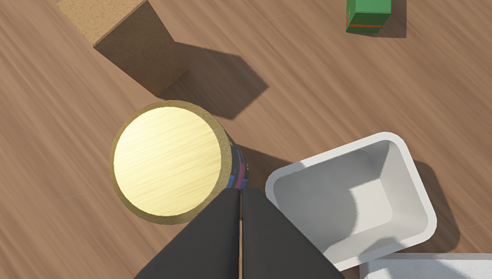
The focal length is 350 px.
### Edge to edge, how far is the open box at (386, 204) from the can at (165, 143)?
1.4 centimeters

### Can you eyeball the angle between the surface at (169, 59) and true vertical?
0°

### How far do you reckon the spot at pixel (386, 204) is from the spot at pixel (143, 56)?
20.1 centimeters

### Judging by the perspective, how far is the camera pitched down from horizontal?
82°

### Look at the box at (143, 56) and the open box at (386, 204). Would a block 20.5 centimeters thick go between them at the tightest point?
no

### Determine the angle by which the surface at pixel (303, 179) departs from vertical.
90°

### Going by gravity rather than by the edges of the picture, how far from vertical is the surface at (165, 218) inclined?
47°

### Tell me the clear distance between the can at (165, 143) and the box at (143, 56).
5.1 centimeters

